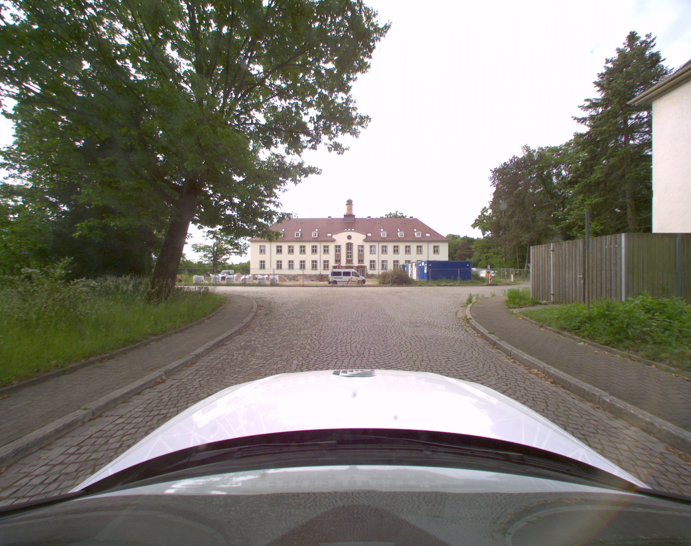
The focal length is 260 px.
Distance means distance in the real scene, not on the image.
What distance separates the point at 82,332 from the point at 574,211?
94.3 ft

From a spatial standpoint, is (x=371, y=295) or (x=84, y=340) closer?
(x=84, y=340)

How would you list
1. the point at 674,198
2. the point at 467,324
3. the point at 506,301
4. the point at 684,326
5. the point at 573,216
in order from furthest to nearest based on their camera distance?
1. the point at 573,216
2. the point at 674,198
3. the point at 506,301
4. the point at 467,324
5. the point at 684,326

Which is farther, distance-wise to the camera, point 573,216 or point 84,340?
point 573,216

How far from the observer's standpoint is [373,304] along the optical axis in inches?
475

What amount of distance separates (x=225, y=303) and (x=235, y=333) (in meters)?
5.31

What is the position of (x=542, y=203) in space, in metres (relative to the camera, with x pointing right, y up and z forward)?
(30.41, 10.64, 40.82)

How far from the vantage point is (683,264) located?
8.03 meters

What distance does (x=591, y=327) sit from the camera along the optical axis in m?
5.65

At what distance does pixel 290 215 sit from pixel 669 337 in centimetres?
1215

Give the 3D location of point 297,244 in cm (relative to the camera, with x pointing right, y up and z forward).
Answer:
(-1334, 665, 6516)

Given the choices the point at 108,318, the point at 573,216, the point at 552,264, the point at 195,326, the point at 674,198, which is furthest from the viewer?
the point at 573,216

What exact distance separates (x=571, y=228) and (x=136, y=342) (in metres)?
27.6

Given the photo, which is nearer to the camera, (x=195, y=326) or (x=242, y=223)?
(x=195, y=326)

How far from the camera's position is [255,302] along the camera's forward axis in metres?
13.2

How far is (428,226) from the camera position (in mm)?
69759

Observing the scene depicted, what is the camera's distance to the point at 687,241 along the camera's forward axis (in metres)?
8.02

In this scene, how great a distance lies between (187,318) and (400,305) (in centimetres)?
835

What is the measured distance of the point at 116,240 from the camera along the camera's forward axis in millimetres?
12157

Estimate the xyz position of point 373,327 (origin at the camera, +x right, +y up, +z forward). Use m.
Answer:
(0.64, -1.52, 7.11)

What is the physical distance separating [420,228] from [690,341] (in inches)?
2655

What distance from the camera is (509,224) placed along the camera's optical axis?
49779 millimetres

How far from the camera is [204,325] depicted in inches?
290
